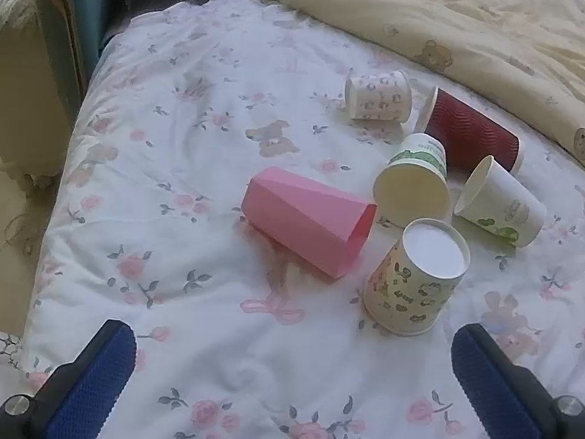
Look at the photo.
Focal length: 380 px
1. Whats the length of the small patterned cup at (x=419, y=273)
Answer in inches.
3.5 inches.
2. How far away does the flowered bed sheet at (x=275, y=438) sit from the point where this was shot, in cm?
20.2 centimetres.
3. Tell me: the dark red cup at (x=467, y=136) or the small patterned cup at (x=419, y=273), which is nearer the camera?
The small patterned cup.
